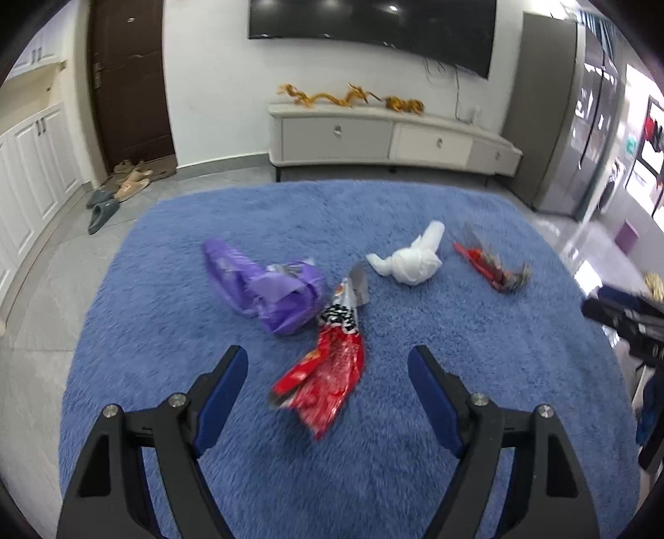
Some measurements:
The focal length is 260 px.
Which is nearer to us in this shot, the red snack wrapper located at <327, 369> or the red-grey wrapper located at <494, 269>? the red snack wrapper
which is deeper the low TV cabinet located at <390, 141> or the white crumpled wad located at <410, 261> the low TV cabinet
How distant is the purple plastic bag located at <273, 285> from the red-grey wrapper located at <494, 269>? 19.6 centimeters
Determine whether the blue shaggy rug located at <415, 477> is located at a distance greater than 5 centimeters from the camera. yes
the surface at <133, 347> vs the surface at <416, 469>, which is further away the surface at <133, 347>
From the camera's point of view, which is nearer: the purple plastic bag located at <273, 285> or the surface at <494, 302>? the purple plastic bag located at <273, 285>
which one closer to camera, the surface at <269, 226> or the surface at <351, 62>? the surface at <269, 226>
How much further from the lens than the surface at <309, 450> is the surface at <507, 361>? 3.9 centimeters
